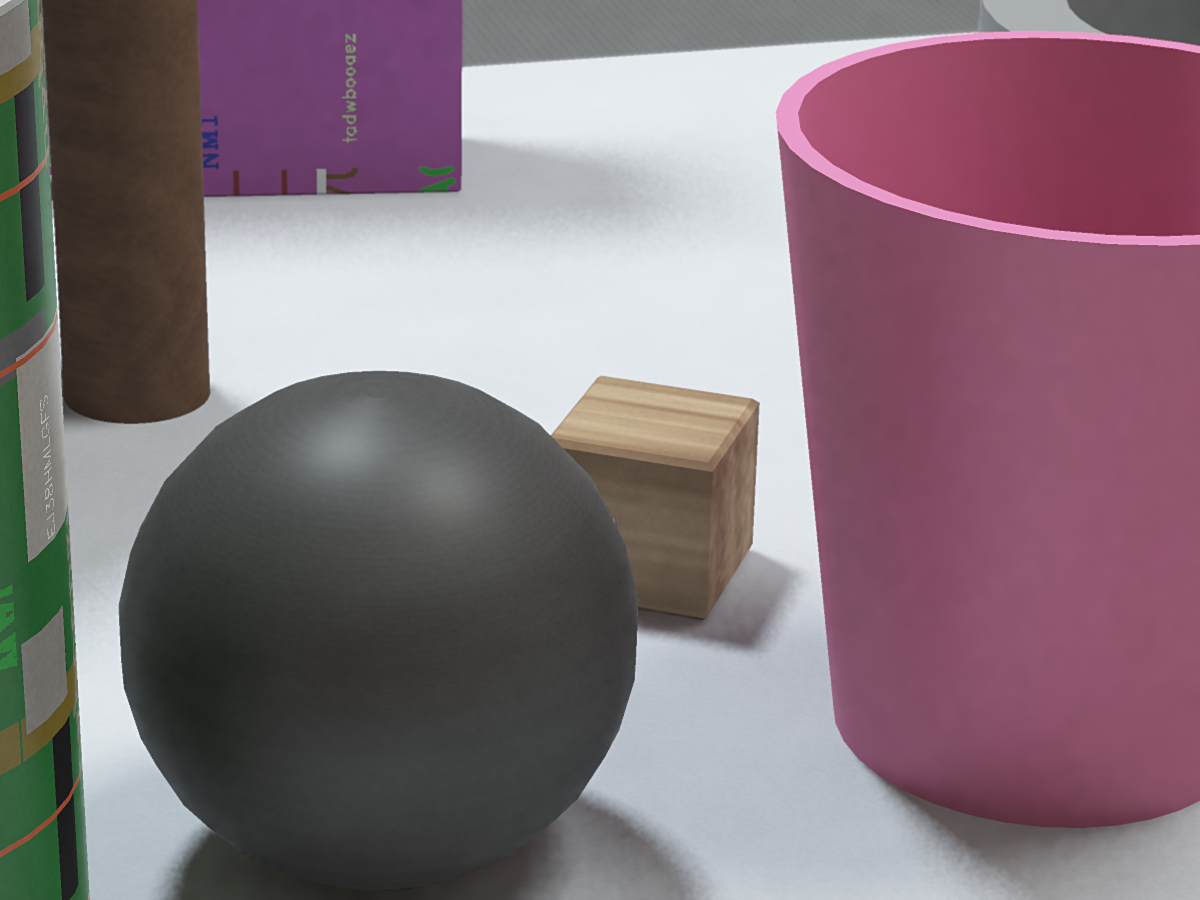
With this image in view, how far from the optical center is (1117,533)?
0.399 metres

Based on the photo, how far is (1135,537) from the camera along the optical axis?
1.311ft

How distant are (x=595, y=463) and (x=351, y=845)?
0.105 metres

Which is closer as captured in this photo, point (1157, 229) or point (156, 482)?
point (1157, 229)

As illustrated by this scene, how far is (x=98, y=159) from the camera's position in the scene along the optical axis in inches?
20.34

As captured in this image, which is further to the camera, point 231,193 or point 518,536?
point 231,193

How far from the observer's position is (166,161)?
1.704 ft

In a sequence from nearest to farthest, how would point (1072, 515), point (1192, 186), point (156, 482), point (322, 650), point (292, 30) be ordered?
1. point (322, 650)
2. point (1072, 515)
3. point (1192, 186)
4. point (156, 482)
5. point (292, 30)

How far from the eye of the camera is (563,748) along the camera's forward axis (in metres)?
0.384

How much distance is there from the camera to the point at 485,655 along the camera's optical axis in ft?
1.223

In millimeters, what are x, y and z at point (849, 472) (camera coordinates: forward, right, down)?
(416, 33, 3)

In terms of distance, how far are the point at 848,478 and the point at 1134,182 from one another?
7.2 centimetres

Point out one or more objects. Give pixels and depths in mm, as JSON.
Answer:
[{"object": "cup", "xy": [1006, 414], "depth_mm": 392}, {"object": "cube", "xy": [671, 483], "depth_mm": 468}]

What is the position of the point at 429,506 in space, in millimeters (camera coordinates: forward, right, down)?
(375, -20, 7)

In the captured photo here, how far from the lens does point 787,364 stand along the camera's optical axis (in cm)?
56.6

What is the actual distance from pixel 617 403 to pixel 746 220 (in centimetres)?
15.5

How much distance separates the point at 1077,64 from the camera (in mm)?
450

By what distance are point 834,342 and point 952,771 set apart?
0.207ft
